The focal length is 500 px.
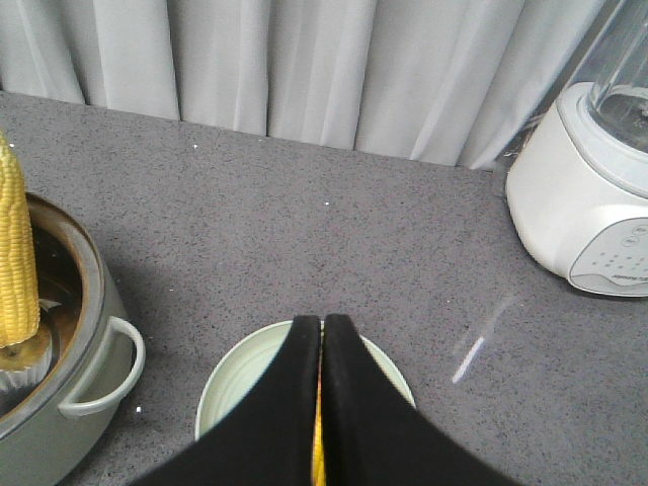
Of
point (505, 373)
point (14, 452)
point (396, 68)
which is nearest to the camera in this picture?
point (14, 452)

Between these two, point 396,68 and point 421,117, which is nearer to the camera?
point 396,68

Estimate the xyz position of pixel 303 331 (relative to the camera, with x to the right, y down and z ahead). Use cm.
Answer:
(-0.4, 2.2, 10.6)

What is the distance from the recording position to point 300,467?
0.06 m

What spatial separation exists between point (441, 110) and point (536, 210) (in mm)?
181

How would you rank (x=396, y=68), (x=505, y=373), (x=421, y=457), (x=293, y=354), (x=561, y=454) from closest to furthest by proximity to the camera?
(x=421, y=457)
(x=293, y=354)
(x=561, y=454)
(x=505, y=373)
(x=396, y=68)

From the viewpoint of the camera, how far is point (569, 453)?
1.619ft

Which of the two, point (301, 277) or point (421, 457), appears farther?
point (301, 277)

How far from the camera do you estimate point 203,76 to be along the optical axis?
681 mm

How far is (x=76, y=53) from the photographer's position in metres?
0.66

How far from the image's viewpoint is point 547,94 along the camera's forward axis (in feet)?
2.09

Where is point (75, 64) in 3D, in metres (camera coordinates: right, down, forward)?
(-0.329, -0.217, 0.671)

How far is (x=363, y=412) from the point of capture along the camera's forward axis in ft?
0.25

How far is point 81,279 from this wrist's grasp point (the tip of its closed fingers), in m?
0.33

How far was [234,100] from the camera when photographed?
2.306ft

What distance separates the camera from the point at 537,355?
22.09 inches

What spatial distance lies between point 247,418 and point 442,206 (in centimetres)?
64.9

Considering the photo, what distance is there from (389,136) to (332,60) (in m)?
0.15

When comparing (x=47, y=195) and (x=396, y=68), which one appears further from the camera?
(x=396, y=68)

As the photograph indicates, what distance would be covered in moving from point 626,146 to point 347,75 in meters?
0.33

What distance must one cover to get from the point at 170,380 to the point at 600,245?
466 mm

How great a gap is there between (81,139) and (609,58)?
66.3 centimetres

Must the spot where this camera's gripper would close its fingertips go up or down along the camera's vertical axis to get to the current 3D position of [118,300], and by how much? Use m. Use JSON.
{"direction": "down", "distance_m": 0.028}

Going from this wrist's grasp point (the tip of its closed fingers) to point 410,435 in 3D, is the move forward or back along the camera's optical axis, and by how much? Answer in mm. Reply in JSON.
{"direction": "back", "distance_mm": 50}

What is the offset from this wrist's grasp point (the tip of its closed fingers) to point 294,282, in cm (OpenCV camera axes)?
(-3.4, 3.3, 45.3)

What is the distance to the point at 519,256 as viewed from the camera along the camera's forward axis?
654mm

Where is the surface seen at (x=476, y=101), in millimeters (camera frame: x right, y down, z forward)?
(202, -167, 667)
